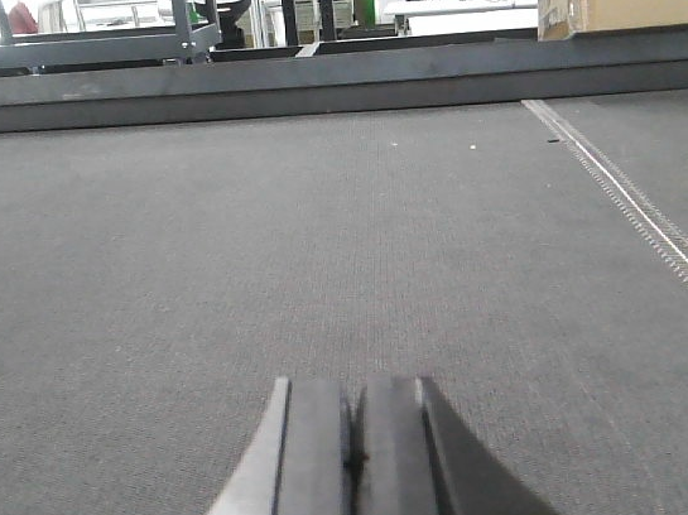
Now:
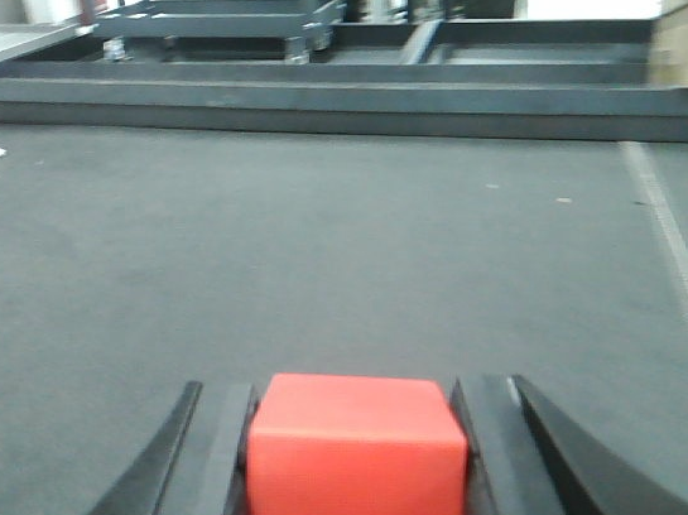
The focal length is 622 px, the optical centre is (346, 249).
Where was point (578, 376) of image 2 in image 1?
[526, 293]
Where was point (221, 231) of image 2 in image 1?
[74, 211]
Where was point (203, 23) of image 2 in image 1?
[68, 48]
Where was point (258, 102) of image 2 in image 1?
[122, 91]
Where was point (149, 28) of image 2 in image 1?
[6, 58]
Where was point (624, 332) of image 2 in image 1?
[567, 247]
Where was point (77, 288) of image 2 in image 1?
out of view
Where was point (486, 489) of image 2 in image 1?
on the gripper
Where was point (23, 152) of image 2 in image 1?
out of view
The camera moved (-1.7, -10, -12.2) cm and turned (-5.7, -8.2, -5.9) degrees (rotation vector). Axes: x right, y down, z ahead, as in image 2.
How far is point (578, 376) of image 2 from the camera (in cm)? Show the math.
Same point in image 1: (526, 293)
Lens distortion: small
With the camera's turn undone = (526, 293) rotated by (5.7, 8.2, 5.9) degrees = (624, 256)
Shift in y = 256 − 376 = -120 px
Pixels from centre = 256 − 249 = 7 px
Depth = (focal length × move down − pixels from centre × move ahead) ÷ shift = (622 × (-10) − 7 × (-12.2)) ÷ (-120) = (-6220 − (-85.4)) ÷ (-120) = -6134.6 ÷ (-120) = 51.1 cm
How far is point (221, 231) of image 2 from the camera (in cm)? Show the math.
Same point in image 1: (74, 211)
Lens distortion: small
With the camera's turn undone = (74, 211) rotated by (5.7, 8.2, 5.9) degrees = (180, 129)
Shift in y = 129 − 231 = -102 px
Pixels from centre = 129 − 249 = -120 px
Depth = (focal length × move down − pixels from centre × move ahead) ÷ shift = (622 × (-10) − (-120) × (-12.2)) ÷ (-102) = (-6220 − 1464) ÷ (-102) = -7684 ÷ (-102) = 75.3 cm
